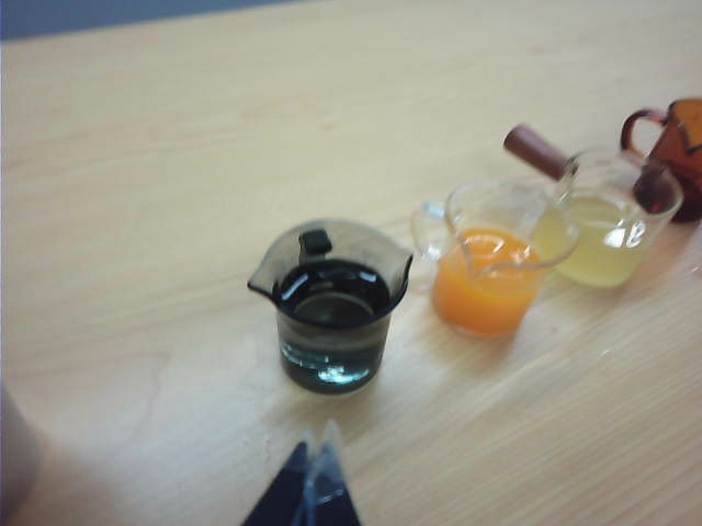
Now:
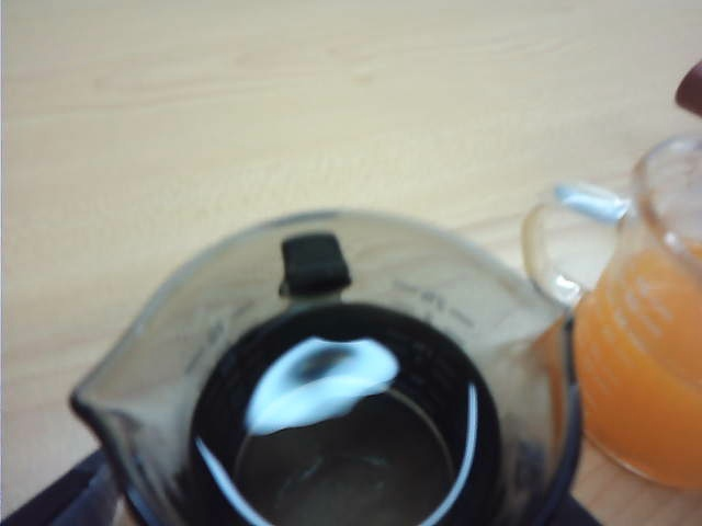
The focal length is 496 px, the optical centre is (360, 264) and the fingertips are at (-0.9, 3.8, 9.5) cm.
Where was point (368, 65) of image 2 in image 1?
[328, 116]
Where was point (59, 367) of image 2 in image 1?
[183, 300]
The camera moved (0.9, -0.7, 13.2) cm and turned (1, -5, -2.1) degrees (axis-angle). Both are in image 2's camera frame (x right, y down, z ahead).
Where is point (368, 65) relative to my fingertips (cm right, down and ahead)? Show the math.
Match in image 1: (328, 116)
Lens distortion: small
Corrected for the turn = (328, 116) rotated by (-1, 5, 2.1) degrees = (377, 125)
Disparity in y = 125 − 65 = 60 px
Pixels from centre = 125 − 264 = -139 px
Depth = (focal length × move down − pixels from centre × move ahead) / disparity = (496 × (-0.7) − (-139) × 13.2) / 60 = (-347.2 − (-1834.8)) / 60 = 1487.6 / 60 = 24.8 cm
Right of the camera = (x − centre x) × depth / focal length = (368 − 360) × 24.8 / 496 = 0.4 cm
Down from the camera = (y − centre y) × depth / focal length = (65 − 264) × 24.8 / 496 = -9.9 cm
Offset = (right, down, depth) − fingertips = (0.4, -9.9, 24.8) − (-0.9, 3.8, 9.5) = (1.3, -13.7, 15.3) cm
Between the fingers? no
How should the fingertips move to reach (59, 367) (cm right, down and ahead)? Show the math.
Match in image 1: (183, 300)
Lens distortion: small
Corrected for the turn = (183, 300) rotated by (-1, 5, 2.1) degrees = (229, 302)
Disparity in x = 229 − 59 = 170 px
Pixels from centre = 229 − 360 = -131 px
Depth = (focal length × move right − pixels from centre × move ahead) / disparity = (496 × 0.9 − (-131) × 13.2) / 170 = (446.4 − (-1729.2)) / 170 = 2175.6 / 170 = 12.8 cm
Right of the camera = (x − centre x) × depth / focal length = (59 − 360) × 12.8 / 496 = -7.8 cm
Down from the camera = (y − centre y) × depth / focal length = (367 − 264) × 12.8 / 496 = 2.7 cm
Offset = (right, down, depth) − fingertips = (-7.8, 2.7, 12.8) − (-0.9, 3.8, 9.5) = (-6.9, -1.1, 3.3) cm
Between the fingers? no
